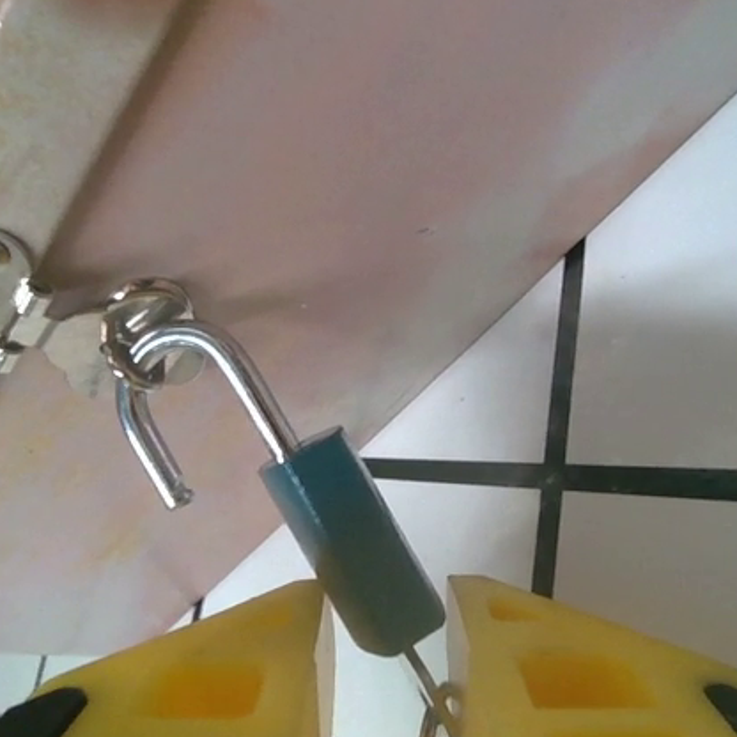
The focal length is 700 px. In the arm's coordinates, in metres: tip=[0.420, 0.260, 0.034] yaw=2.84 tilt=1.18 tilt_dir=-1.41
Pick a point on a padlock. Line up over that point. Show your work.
Padlock: pixel (348, 541)
Going straight down, the gripper lands at: (392, 614)
Gap right in the image ≈ 0.005 m, after correcting for the viewing angle (in raw pixels, the point is left of the landing spot)
Gap up in the image ≈ 0.007 m
Image right, in the arm's axes = (cos(yaw), sin(yaw)) = (cos(2.84), sin(2.84)) = (-0.955, 0.297)
Image up, in the arm's axes = (-sin(yaw), cos(yaw)) = (-0.297, -0.955)
Move = gap right × image right + gap up × image up = 0.005 × (-0.955, 0.297) + 0.007 × (-0.297, -0.955) = (-0.007, -0.005) m
New position = tip + move = (0.420, 0.260) + (-0.007, -0.005) = (0.413, 0.255) m
Length of the move = √((-0.007)² + (-0.005)²) = 0.009 m
Lined up already (within 0.02 m)? 0.009 < 0.02, so yes
